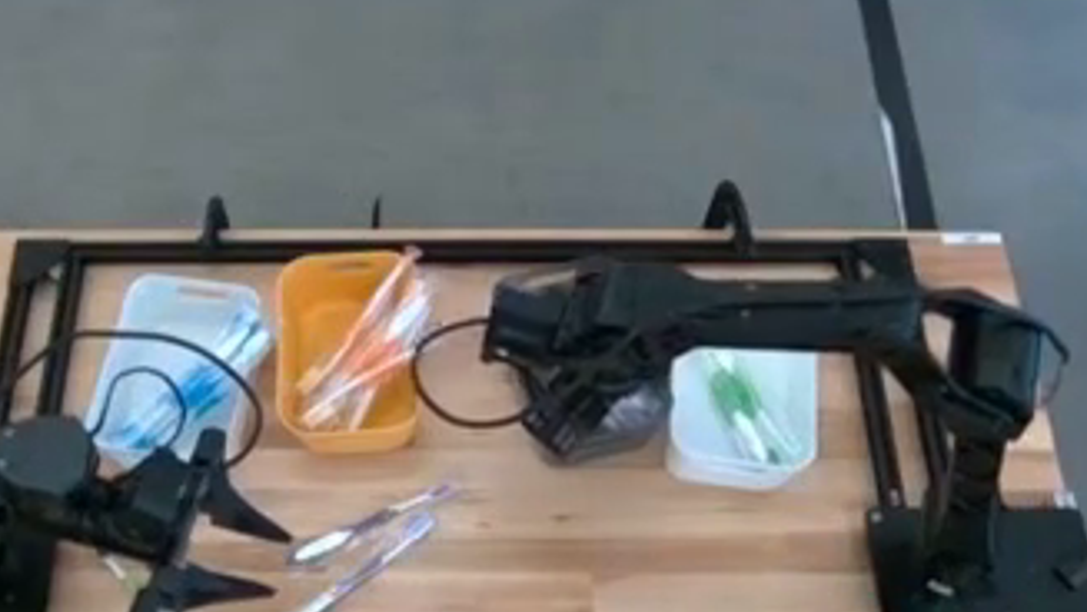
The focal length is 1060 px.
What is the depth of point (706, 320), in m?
0.746
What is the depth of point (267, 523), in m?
0.855
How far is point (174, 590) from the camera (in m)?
0.800
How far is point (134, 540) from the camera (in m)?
0.802
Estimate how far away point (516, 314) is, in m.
0.839
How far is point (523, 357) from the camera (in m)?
0.857
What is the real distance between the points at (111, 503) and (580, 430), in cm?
40.2
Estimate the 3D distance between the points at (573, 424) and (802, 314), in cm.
27.5
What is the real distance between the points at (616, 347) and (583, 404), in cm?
19.5
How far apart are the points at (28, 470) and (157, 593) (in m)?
0.131
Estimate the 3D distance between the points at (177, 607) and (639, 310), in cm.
41.4
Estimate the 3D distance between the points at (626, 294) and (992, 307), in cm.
24.6
